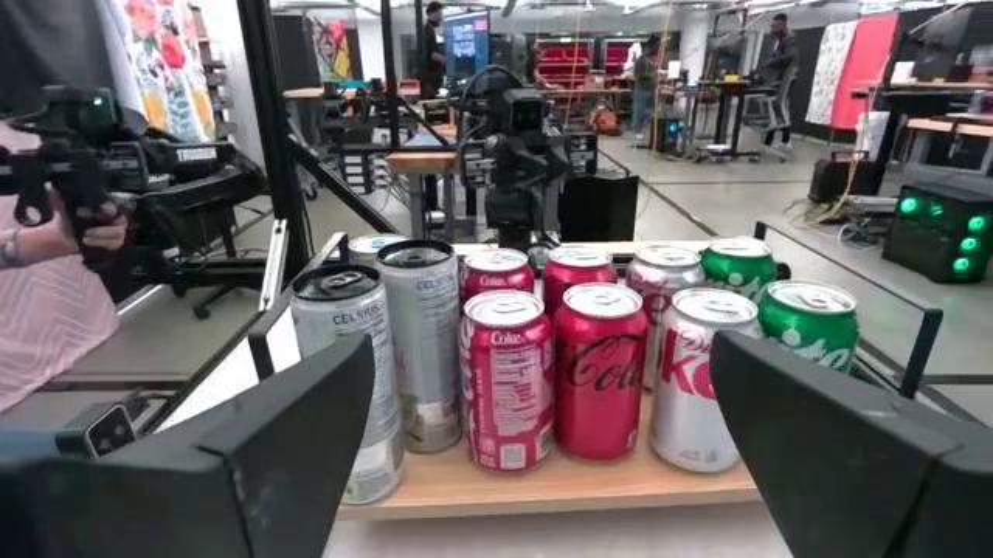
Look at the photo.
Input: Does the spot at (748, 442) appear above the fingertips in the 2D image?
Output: no
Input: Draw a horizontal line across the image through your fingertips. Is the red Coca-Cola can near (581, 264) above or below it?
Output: above
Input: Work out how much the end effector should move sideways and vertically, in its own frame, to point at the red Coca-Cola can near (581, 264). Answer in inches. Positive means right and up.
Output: +2.3, -3.1
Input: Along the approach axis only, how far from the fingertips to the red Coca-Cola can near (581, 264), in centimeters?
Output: 29.9
